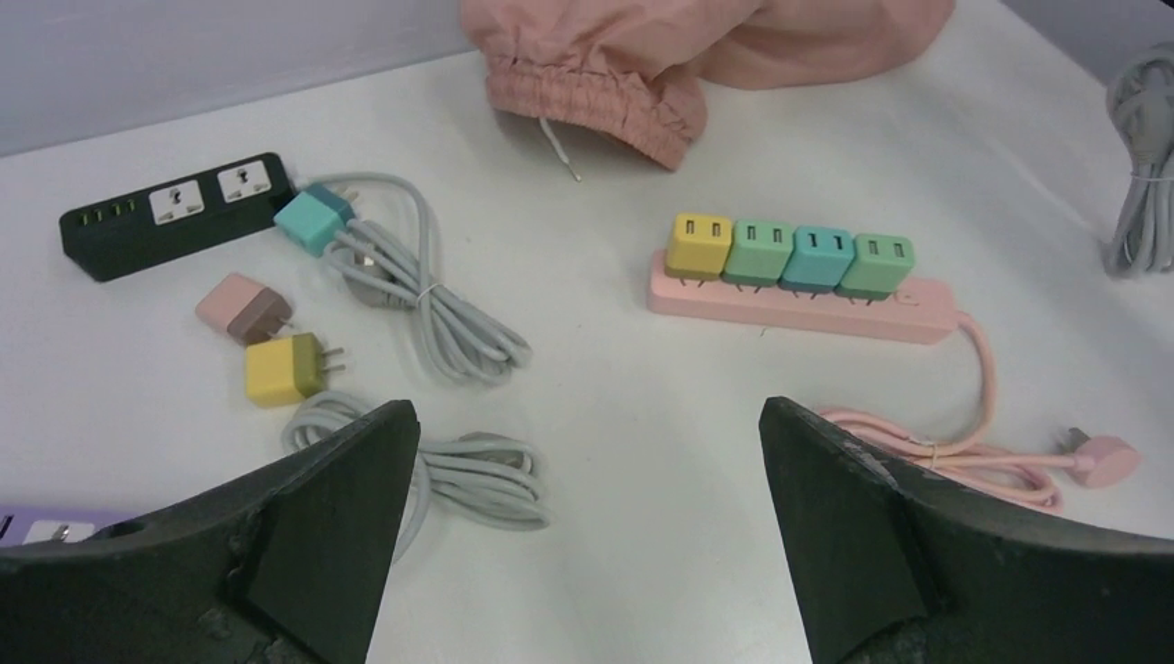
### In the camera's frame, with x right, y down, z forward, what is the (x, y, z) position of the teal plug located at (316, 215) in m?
(-0.213, -0.091, 0.453)

